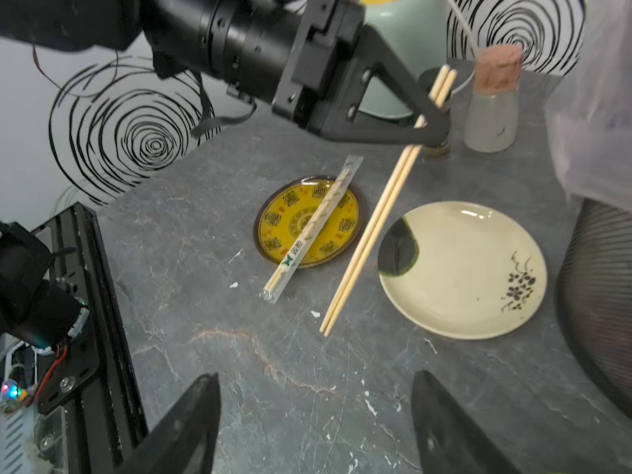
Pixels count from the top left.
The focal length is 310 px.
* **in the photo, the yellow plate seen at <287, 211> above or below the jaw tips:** Above
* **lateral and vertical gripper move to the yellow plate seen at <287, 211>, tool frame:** Left by 4 cm / down by 11 cm
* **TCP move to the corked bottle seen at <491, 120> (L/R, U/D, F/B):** Right by 22 cm / up by 1 cm / forward by 34 cm
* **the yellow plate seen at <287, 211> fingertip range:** 36 cm
